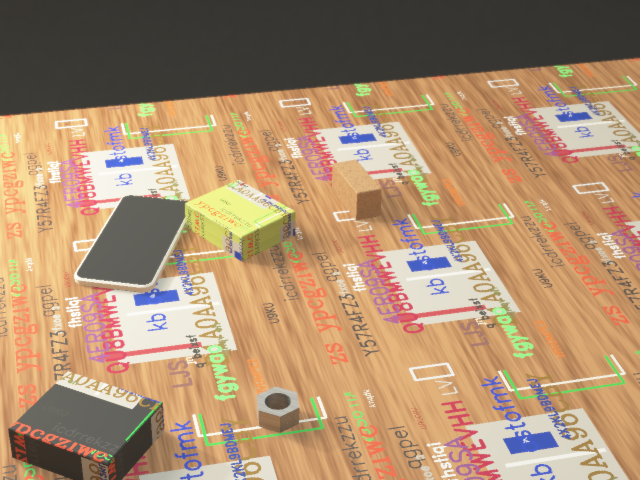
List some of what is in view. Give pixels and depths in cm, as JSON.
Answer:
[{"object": "phone", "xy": [134, 244], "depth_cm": 121.6}]

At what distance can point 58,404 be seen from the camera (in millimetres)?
982

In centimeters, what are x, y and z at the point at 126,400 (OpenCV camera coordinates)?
(-15.0, 12.4, 98.8)

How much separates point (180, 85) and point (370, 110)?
1884 millimetres

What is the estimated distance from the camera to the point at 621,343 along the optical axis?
1110mm

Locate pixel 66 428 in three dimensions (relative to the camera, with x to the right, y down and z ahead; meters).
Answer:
(-0.190, 0.141, 0.959)

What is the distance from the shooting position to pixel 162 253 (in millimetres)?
1203

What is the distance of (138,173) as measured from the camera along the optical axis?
1.348m

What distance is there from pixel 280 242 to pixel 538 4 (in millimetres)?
2756

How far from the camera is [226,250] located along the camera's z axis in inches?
48.01

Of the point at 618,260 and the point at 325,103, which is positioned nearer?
the point at 618,260

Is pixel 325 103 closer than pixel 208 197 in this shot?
No

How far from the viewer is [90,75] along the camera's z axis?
131.62 inches

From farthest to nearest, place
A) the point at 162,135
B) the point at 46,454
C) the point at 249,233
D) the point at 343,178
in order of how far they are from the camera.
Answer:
the point at 162,135 → the point at 343,178 → the point at 249,233 → the point at 46,454

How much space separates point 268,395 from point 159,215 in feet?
1.016

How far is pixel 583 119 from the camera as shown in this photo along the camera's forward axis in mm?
1472

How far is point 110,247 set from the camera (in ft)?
3.972

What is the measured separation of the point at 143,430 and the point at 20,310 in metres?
0.229
